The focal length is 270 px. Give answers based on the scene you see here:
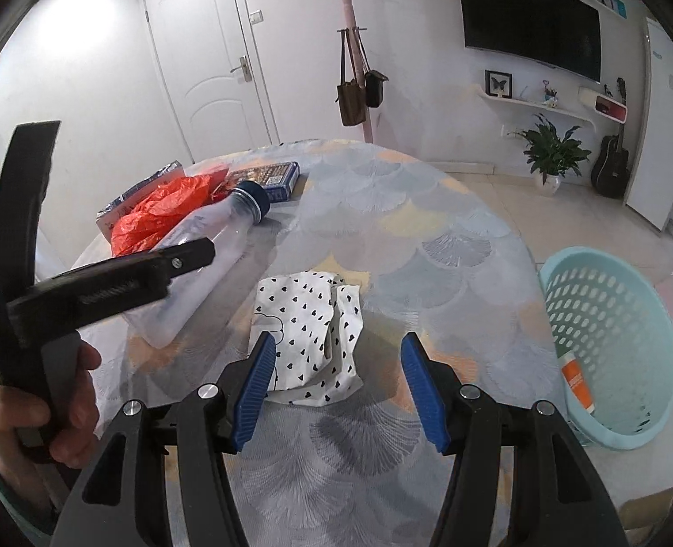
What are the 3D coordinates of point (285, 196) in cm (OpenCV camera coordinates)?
(-5.2, -7.7, 26.2)

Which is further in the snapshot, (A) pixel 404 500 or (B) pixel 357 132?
(B) pixel 357 132

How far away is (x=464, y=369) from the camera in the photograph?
13.2 centimetres

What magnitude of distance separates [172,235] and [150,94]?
83.76 inches

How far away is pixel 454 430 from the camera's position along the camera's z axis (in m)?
0.062

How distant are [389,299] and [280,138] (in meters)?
1.876

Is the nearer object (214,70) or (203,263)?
(203,263)

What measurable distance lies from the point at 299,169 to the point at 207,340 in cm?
23.0

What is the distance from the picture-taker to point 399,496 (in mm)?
93

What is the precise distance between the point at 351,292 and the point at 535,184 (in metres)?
1.911

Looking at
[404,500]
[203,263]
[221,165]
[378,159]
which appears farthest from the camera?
[221,165]

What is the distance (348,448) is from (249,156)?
0.384m

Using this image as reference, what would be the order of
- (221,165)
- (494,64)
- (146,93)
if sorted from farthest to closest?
(146,93), (494,64), (221,165)

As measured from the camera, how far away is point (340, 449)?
11.4 centimetres

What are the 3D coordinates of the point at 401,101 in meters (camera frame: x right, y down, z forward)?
(0.398, -1.067, 1.407)

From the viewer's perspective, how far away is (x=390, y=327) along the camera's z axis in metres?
0.158

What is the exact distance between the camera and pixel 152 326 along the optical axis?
5.80 inches

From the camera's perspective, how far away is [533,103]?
43.23 inches

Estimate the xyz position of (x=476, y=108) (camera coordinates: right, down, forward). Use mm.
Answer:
(876, -1040, 1317)

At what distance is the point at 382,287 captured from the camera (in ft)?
0.584

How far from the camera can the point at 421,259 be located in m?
0.190

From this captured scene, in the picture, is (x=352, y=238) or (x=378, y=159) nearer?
(x=352, y=238)

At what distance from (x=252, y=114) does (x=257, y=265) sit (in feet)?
6.069
